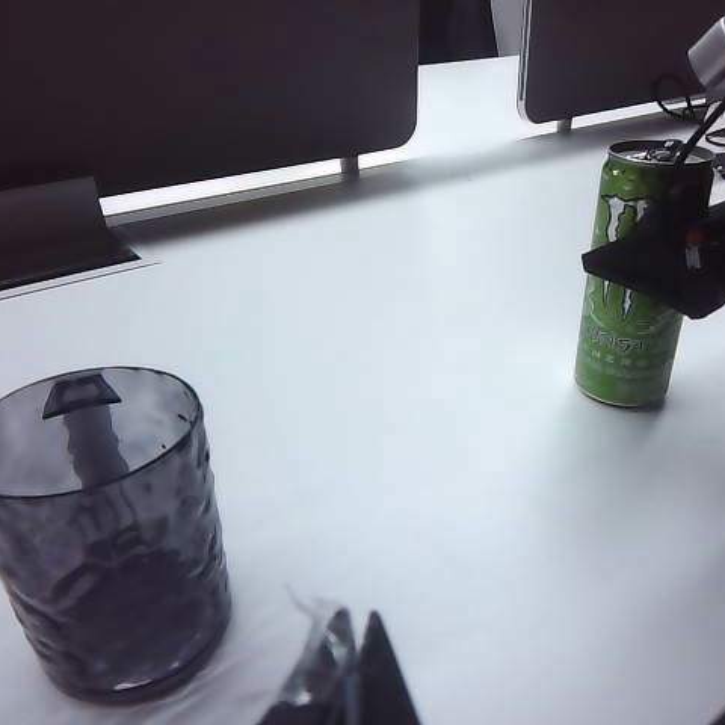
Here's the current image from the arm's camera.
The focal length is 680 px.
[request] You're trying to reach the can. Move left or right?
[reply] Right, judging by the image.
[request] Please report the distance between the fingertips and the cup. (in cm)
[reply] Distance is 14.8 centimetres.
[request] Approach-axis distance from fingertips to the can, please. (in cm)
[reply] That'd be 28.2 centimetres.
